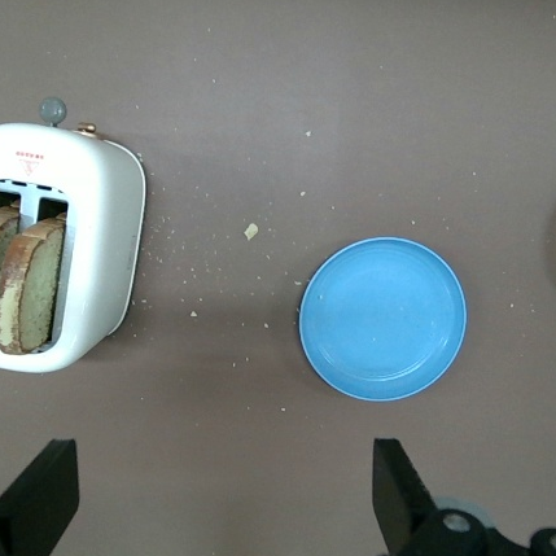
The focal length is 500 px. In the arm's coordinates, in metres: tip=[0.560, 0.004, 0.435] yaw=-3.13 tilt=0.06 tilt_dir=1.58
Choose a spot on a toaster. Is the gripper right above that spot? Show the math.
Toaster: at (51, 170)
Going straight down, the gripper lands at: (250, 256)
Gap right in the picture ~ -0.165 m
Gap up in the picture ~ 0.102 m
Picture right, in the arm's axes = (cos(yaw), sin(yaw)) = (cos(-3.13), sin(-3.13)) = (-1.000, -0.012)
Picture up, in the arm's axes = (-sin(yaw), cos(yaw)) = (0.012, -1.000)
Move = gap right * picture right + gap up * picture up = -0.165 * (-1.000, -0.012) + 0.102 * (0.012, -1.000) = (0.166, -0.100) m
Target = tip + move = (0.560, 0.004) + (0.166, -0.100) = (0.726, -0.096) m
Length of the move = sqrt(0.166**2 + (-0.100)**2) = 0.194 m
Lined up (within 0.02 m)? 0.194 >= 0.02, so no
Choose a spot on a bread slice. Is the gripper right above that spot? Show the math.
Bread slice: at (30, 267)
Going straight down, the gripper lands at: (250, 256)
Gap right in the picture ~ -0.165 m
Gap up in the picture ~ 0.027 m, after correcting for the viewing angle (in raw pixels, the point is below the landing spot)
Picture right, in the arm's axes = (cos(yaw), sin(yaw)) = (cos(-3.13), sin(-3.13)) = (-1.000, -0.012)
Picture up, in the arm's axes = (-sin(yaw), cos(yaw)) = (0.012, -1.000)
Move = gap right * picture right + gap up * picture up = -0.165 * (-1.000, -0.012) + 0.027 * (0.012, -1.000) = (0.165, -0.025) m
Target = tip + move = (0.560, 0.004) + (0.165, -0.025) = (0.725, -0.021) m
Length of the move = sqrt(0.165**2 + (-0.025)**2) = 0.167 m
Lined up (within 0.02 m)? 0.167 >= 0.02, so no
